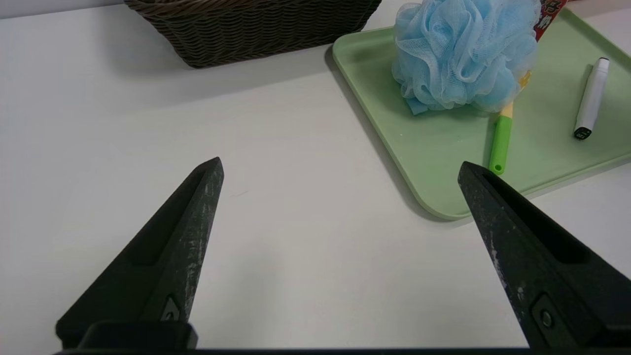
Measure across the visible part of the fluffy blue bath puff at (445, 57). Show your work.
Actual span ≈ 13.3 cm
Endpoints: (397, 57), (535, 57)
Apparent span = 535 − 397 = 138 px
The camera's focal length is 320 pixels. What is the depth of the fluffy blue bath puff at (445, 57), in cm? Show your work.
Depth = focal length × actual span ÷ apparent span = 320 × 13.3 ÷ 138 = 30.8 cm
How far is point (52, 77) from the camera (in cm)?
35.4
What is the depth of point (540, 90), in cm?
38.3
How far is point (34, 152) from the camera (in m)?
0.30
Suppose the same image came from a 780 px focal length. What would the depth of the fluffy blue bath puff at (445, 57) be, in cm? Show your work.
Depth = focal length × actual span ÷ apparent span = 780 × 13.3 ÷ 138 = 75.2 cm
